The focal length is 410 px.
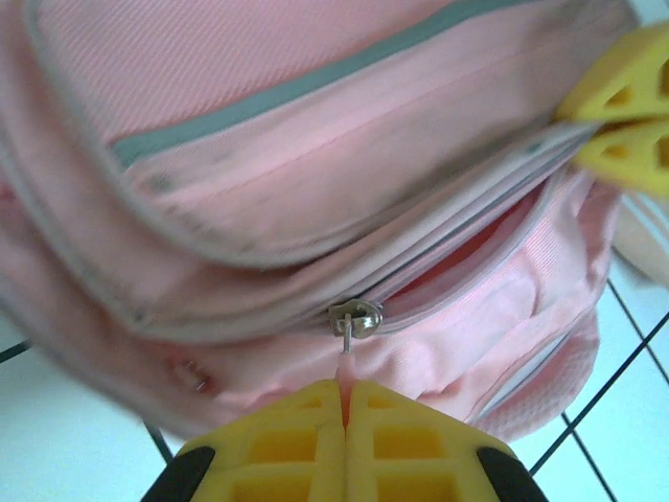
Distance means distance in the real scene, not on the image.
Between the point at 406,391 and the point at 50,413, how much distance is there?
0.477 feet

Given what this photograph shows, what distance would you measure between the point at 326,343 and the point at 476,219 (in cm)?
5.5

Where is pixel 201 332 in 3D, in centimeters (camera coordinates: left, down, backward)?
(3.7, 2.2, -11.6)

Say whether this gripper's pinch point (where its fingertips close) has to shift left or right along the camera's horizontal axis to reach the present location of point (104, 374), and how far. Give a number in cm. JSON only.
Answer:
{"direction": "left", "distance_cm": 7.4}

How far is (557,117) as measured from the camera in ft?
0.443

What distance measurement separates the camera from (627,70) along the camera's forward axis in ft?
0.376

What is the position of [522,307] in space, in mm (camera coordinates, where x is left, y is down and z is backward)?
(-67, 19, -145)

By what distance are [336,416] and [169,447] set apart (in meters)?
0.139

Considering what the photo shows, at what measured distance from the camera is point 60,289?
131 mm

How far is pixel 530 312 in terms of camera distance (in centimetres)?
14.9

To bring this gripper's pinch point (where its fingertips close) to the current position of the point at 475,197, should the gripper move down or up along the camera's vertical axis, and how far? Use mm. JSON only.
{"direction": "up", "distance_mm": 50}

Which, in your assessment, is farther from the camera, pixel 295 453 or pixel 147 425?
pixel 147 425

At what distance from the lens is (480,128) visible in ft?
0.454

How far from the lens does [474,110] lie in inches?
5.55

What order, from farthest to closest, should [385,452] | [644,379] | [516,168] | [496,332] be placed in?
[644,379] > [496,332] > [516,168] > [385,452]

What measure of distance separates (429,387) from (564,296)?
68 millimetres

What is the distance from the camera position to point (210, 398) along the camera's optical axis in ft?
0.411

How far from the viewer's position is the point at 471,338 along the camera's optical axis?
13.6cm

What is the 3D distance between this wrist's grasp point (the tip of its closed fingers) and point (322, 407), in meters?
0.017

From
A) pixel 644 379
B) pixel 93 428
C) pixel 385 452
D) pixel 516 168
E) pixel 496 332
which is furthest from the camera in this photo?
pixel 644 379

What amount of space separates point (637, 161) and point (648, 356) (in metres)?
0.247

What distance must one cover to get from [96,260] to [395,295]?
0.088 meters

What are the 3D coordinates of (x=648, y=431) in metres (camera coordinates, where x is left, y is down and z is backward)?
(-0.216, 0.122, -0.280)

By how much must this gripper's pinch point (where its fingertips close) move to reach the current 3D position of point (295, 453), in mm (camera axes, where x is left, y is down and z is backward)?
(8, 1, 21)

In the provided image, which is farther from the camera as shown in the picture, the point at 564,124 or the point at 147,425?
the point at 147,425

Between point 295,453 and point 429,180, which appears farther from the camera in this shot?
point 429,180

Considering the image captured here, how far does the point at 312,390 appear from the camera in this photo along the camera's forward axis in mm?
85
